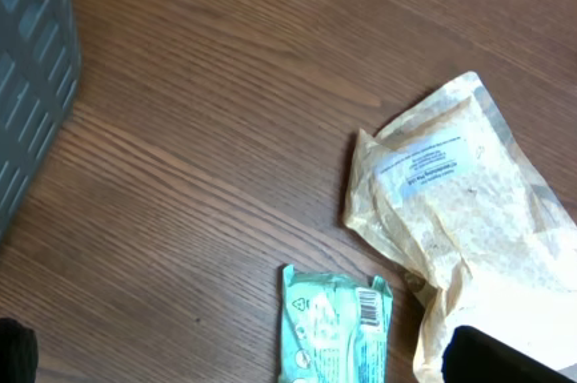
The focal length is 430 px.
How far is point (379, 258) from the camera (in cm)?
32.7
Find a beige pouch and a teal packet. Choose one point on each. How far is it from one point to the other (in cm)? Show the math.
Beige pouch: pixel (453, 206), depth ≈ 29.0 cm
Teal packet: pixel (335, 319), depth ≈ 29.3 cm
Difference in the image plane ≈ 11.0 cm
Depth difference = 29.3 - 29.0 = 0.3 cm
Total distance = sqrt(difference in the image plane^2 + depth difference^2) = sqrt(11.0^2 + 0.3^2) = 11.0 cm
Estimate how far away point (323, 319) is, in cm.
29.3
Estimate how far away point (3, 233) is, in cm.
28.6
